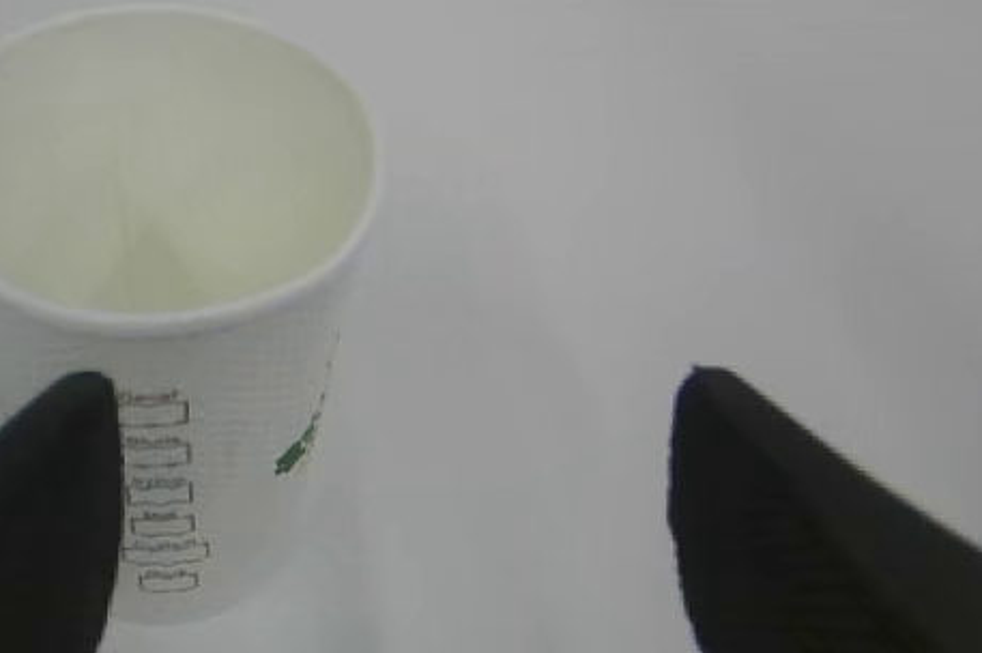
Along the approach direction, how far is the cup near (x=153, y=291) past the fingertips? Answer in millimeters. Around 131 mm.
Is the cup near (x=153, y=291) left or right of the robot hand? Left.
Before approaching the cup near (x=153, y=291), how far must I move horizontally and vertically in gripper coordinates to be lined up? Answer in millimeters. Left by 58 mm, down by 48 mm.
